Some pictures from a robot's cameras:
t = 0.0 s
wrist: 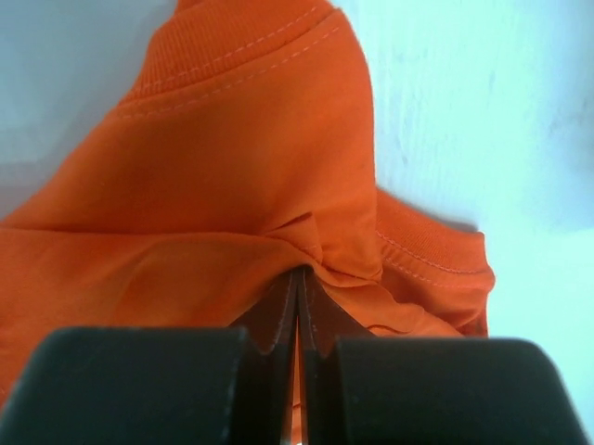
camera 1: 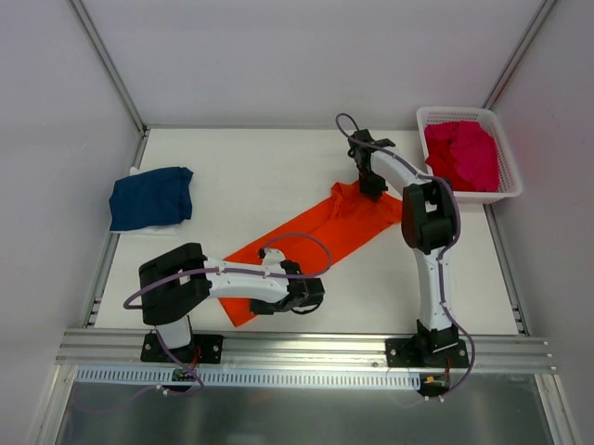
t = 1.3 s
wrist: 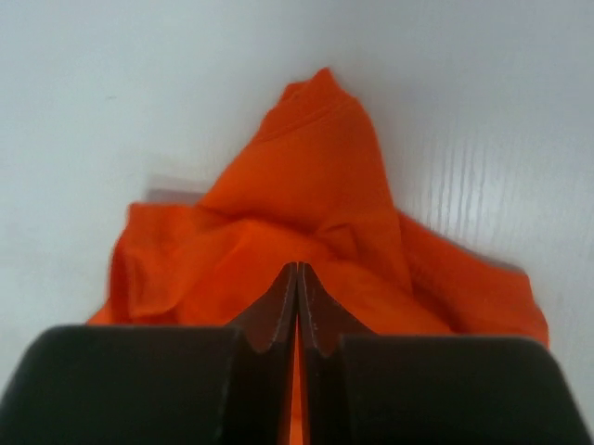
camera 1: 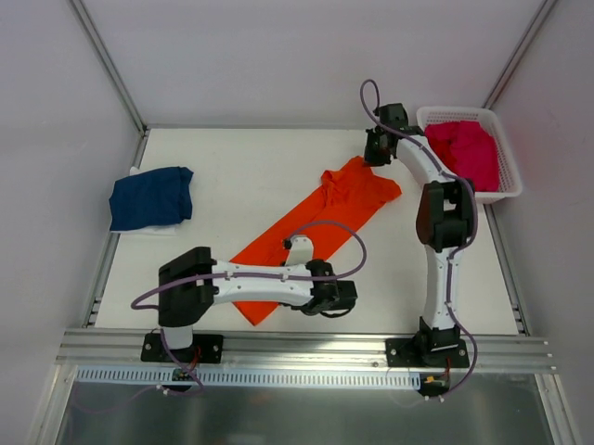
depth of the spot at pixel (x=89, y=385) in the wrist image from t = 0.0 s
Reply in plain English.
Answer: The depth of the spot at pixel (x=89, y=385) in the wrist image from t = 0.0 s is 3.1 cm.
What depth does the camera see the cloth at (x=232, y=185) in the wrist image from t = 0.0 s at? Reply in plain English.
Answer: In camera coordinates, the cloth at (x=232, y=185) in the wrist image from t = 0.0 s has a depth of 12.2 cm.
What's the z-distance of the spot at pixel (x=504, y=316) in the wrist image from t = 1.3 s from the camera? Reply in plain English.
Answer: The range from the camera to the spot at pixel (x=504, y=316) in the wrist image from t = 1.3 s is 18.8 cm.
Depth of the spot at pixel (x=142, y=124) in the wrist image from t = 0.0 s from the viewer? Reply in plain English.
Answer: The range from the camera to the spot at pixel (x=142, y=124) in the wrist image from t = 0.0 s is 10.6 cm.
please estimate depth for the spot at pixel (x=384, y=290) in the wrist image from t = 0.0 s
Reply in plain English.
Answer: The spot at pixel (x=384, y=290) in the wrist image from t = 0.0 s is at a depth of 16.7 cm.
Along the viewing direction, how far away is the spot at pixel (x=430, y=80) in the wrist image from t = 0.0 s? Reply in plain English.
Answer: Measured from the camera, the spot at pixel (x=430, y=80) in the wrist image from t = 0.0 s is 13.4 cm away.
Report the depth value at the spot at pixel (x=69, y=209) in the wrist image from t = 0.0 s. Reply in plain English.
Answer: The camera is separated from the spot at pixel (x=69, y=209) in the wrist image from t = 0.0 s by 11.3 cm.
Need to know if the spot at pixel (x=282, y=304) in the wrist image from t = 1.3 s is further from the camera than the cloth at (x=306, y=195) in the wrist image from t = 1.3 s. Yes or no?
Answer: No.
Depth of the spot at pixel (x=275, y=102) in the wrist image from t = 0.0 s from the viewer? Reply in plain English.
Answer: The z-distance from the camera to the spot at pixel (x=275, y=102) in the wrist image from t = 0.0 s is 11.3 cm.
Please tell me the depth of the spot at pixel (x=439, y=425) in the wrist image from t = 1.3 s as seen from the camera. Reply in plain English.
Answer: The spot at pixel (x=439, y=425) in the wrist image from t = 1.3 s is at a depth of 2.9 cm.
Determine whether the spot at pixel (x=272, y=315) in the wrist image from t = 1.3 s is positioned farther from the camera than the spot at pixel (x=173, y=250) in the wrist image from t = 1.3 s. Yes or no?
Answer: No.
